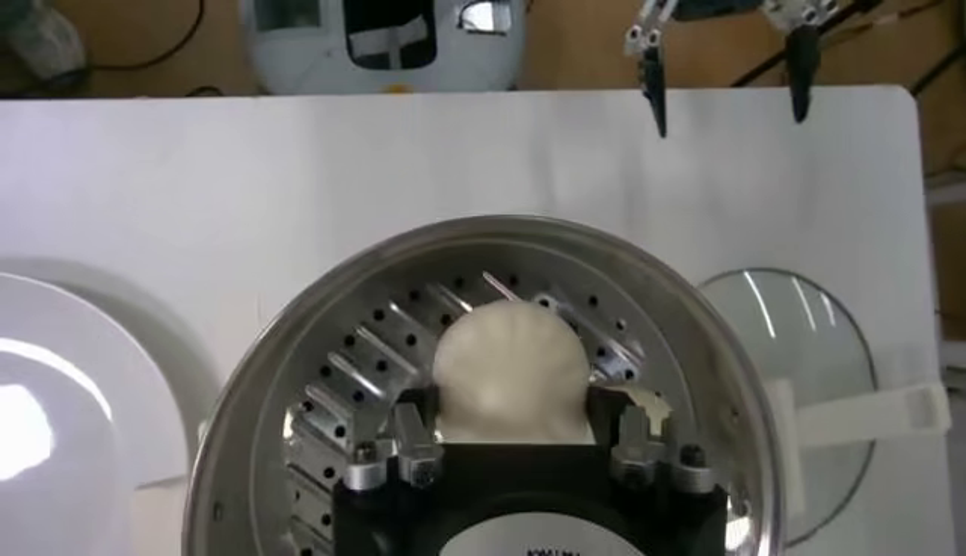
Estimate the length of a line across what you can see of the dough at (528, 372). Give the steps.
Actual size ≈ 7.4 cm
Edges: (433, 372), (589, 372)
Apparent size = 589 − 433 = 156 px
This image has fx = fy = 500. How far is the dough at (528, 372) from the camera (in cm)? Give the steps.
Depth = focal length × actual size / apparent size = 500 × 7.4 / 156 = 23.7 cm
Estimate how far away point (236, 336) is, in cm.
42.2
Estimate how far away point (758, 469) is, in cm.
26.9
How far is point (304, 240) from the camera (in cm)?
43.4
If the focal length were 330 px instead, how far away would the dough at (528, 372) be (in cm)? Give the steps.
Depth = focal length × actual size / apparent size = 330 × 7.4 / 156 = 15.7 cm
